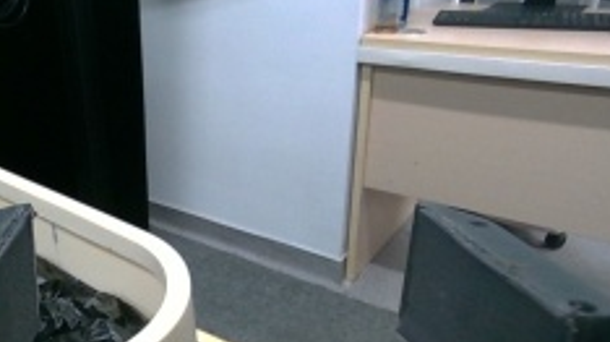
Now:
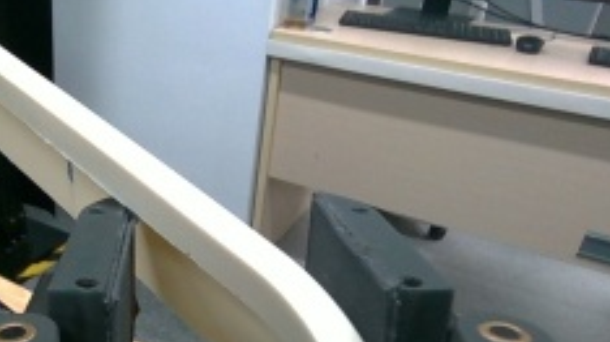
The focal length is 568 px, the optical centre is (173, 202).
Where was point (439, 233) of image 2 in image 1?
[559, 241]
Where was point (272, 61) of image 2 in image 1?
[363, 68]
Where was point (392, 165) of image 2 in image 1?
[501, 168]
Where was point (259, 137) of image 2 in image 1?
[352, 146]
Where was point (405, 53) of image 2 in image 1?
[510, 48]
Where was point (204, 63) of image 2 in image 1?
[292, 75]
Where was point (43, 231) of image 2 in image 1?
hidden
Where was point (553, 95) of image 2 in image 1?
out of view
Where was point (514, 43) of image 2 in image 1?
out of view
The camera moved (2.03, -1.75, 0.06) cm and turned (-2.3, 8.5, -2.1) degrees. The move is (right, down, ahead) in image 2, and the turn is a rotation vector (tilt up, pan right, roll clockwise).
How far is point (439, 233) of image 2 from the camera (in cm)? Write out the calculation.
Same point in image 1: (559, 241)
Lens distortion: small
With the camera's turn undone = (559, 241) rotated by (2.3, -8.5, 2.1) degrees = (445, 227)
Shift in x = 445 − 439 = 6 px, too small to triangulate
Depth ≈ 195.9 cm
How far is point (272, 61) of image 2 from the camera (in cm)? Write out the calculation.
Same point in image 1: (363, 68)
Lens distortion: small
With the camera's turn undone = (363, 68) rotated by (2.3, -8.5, 2.1) degrees = (279, 55)
Shift in x = 279 − 272 = 7 px, too small to triangulate
Depth ≈ 148.3 cm
